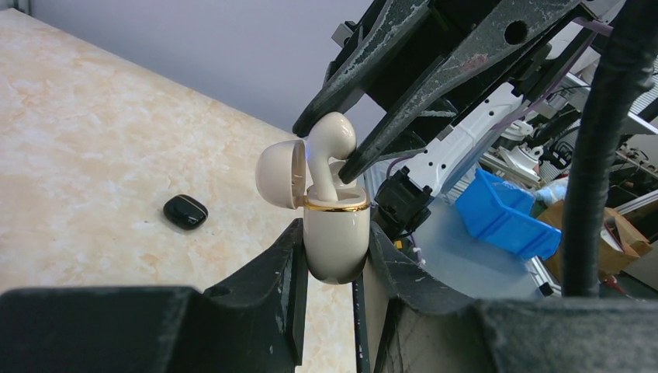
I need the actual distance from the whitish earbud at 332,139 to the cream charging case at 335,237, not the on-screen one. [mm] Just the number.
30
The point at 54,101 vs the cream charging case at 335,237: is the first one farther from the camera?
yes
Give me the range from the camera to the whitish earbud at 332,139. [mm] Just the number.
100
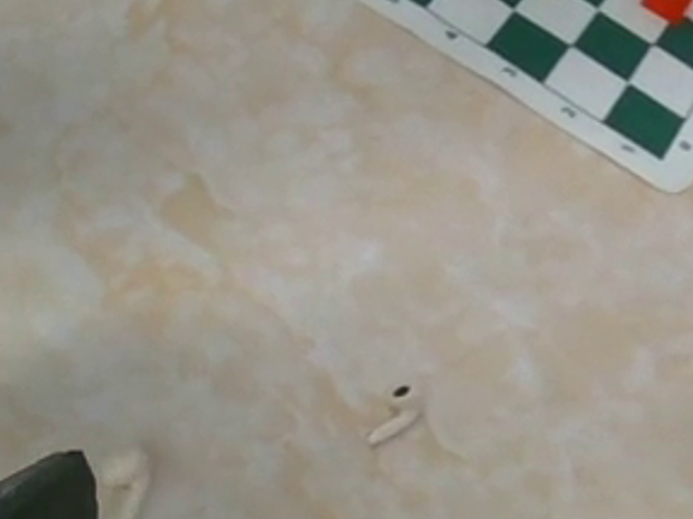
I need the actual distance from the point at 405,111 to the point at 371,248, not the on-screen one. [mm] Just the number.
85
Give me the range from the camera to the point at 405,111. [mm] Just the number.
525
